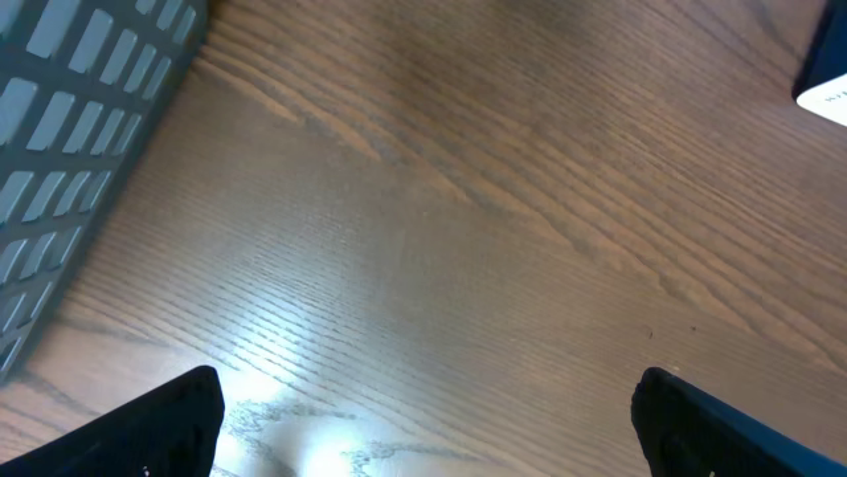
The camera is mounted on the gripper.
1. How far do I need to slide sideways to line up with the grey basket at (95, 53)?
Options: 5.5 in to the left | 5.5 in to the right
5.5 in to the left
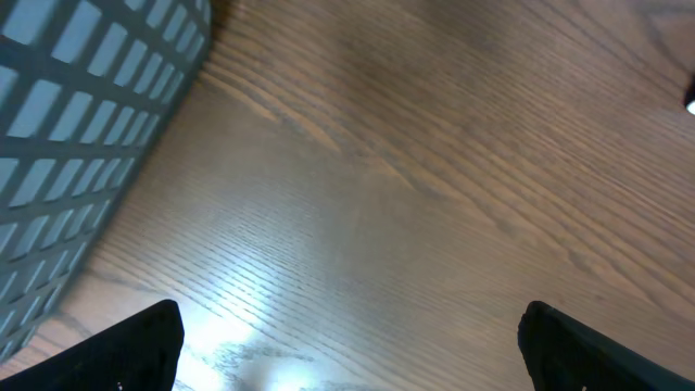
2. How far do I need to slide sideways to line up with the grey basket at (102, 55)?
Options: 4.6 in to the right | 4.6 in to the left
4.6 in to the left
